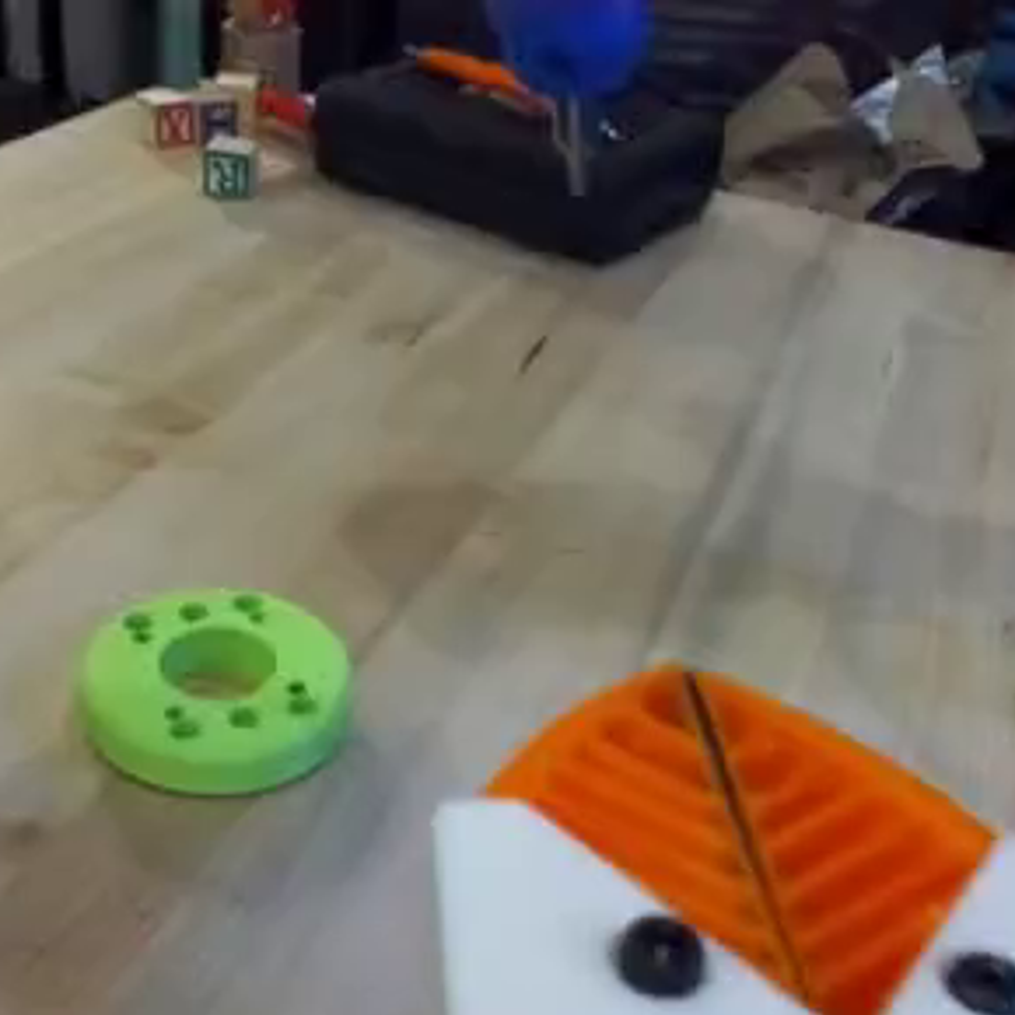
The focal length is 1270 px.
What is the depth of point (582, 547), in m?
0.529
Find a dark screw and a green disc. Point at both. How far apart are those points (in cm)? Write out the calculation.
Dark screw: pixel (656, 950), depth ≈ 11.0 cm
Green disc: pixel (215, 684), depth ≈ 42.9 cm
Gap across the image ≈ 8.0 cm
Depth gap = 42.9 − 11.0 = 31.9 cm
Straight-line distance = √(gap across the image² + depth gap²) = √(8.0² + 31.9²) = 32.9 cm
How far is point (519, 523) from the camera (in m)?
0.540
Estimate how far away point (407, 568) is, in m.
0.506
